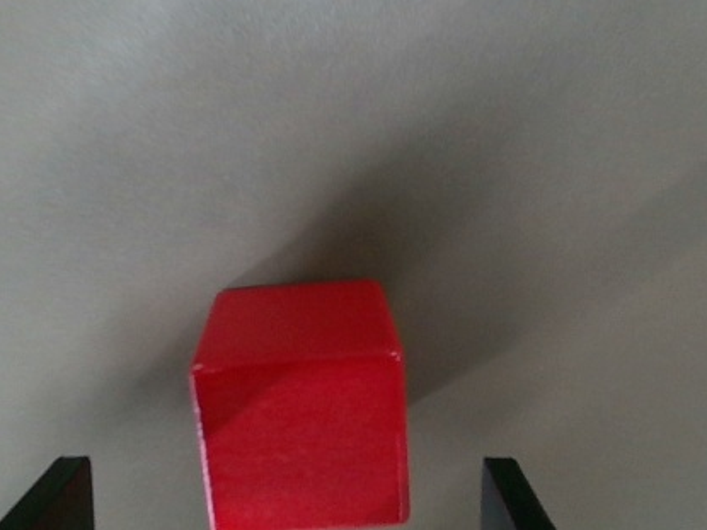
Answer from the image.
> What's the range from the camera to the surface at column 408, row 92, in metres? Roughly is fine. Digits only.
0.17
> What's the 3D distance the surface at column 113, row 358 to the red block near column 300, row 433, in metres? Roughly is fine. Digits only.
0.07
> the depth at the surface at column 678, row 128, in metres? Roughly is fine. Digits only.
0.18
> What's the straight distance from the surface at column 678, row 128 over to the surface at column 292, row 304, in metres? Roughly is fine. Digits only.
0.12
> From this vantage point, how far off is the red block near column 300, row 433, in metres? Roughly is fine. Digits only.
0.14
> Give me the direct distance from the surface at column 341, row 299 to the surface at column 408, row 92. [metres] Roughly is fine. Digits only.
0.06
